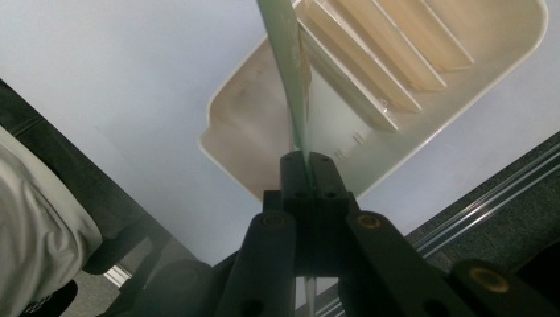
The point at 385,119 appears at a camera distance of 255 mm.
Seen from the camera, the point at 233,94 lies at a depth of 287 mm.
Of the point at 152,90 and the point at 455,233, the shallower in depth is the point at 152,90.
The distance between the lens and the point at 511,153 is 301 mm.
The straight-line distance between the point at 81,188 and the point at 233,94 is 343 mm.
A string stretched from the point at 152,90 to the point at 455,233 would measure 1186 mm.
The camera is separated from the point at 52,52 by 296 mm.
